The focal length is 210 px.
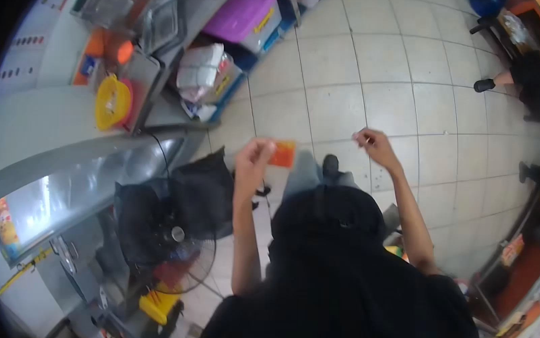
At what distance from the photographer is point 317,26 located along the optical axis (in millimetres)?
1261

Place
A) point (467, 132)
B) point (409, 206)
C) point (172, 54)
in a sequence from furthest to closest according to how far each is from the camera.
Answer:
point (467, 132), point (172, 54), point (409, 206)

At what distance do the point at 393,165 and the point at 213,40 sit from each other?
115.2cm

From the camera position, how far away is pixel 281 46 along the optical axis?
1387 millimetres

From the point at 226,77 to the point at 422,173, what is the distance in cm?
156.9

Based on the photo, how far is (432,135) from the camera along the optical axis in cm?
122.7

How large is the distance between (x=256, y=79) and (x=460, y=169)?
187.0 centimetres

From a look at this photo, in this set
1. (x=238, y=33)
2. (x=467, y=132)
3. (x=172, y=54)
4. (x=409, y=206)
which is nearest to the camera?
(x=409, y=206)

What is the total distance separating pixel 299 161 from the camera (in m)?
0.907

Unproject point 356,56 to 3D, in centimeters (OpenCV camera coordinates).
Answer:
(59.0, -83.7, 124.9)

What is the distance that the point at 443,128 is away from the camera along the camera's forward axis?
1178 millimetres

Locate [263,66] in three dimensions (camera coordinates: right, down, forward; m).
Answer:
(-0.066, -0.768, 1.416)

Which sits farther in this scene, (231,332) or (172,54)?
(172,54)

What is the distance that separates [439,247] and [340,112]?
5.460 feet

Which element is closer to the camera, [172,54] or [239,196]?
[239,196]

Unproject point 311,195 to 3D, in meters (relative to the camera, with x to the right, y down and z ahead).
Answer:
(0.099, 0.063, 0.488)

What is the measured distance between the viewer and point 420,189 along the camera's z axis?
132.9 cm

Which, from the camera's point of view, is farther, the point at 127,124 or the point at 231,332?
the point at 127,124

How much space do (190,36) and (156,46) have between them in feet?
0.537

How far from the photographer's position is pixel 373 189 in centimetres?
141.2

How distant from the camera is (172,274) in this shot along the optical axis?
1.776 m

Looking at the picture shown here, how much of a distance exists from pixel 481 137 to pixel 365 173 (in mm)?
1256

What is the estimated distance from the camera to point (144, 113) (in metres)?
0.771
